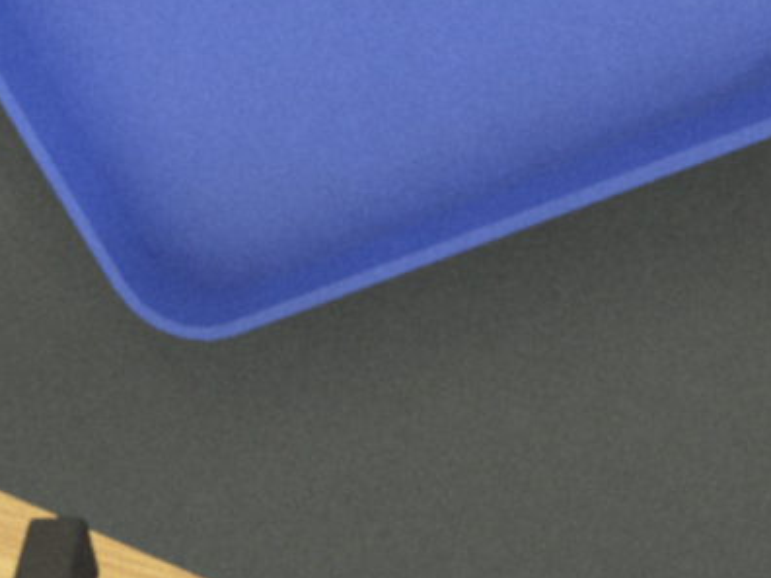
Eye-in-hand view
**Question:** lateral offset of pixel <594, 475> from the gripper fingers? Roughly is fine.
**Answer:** Right by 6 centimetres.

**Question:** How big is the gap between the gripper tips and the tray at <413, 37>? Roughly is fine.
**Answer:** Around 15 centimetres.

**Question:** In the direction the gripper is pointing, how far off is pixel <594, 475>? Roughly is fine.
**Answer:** Around 12 centimetres.

